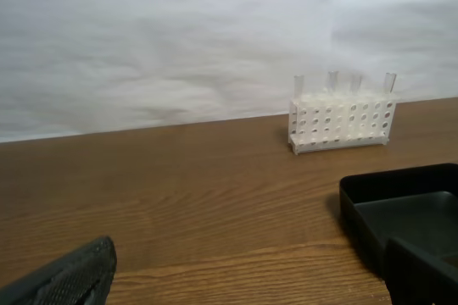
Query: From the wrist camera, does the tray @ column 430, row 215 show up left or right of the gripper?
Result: Right.
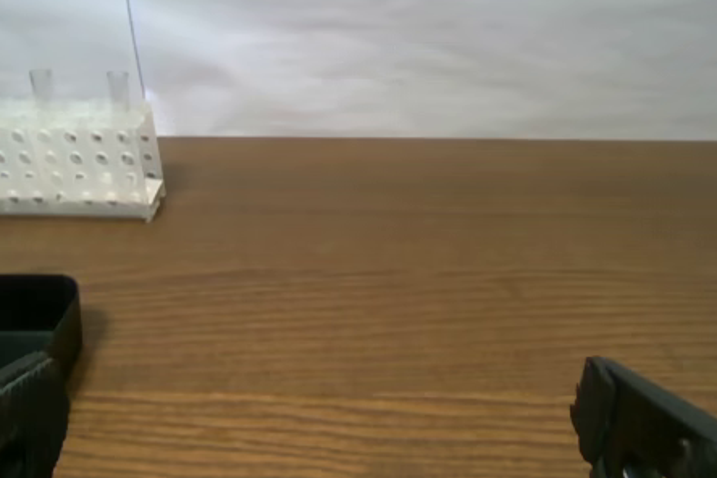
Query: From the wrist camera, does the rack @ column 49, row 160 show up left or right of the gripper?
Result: Left.
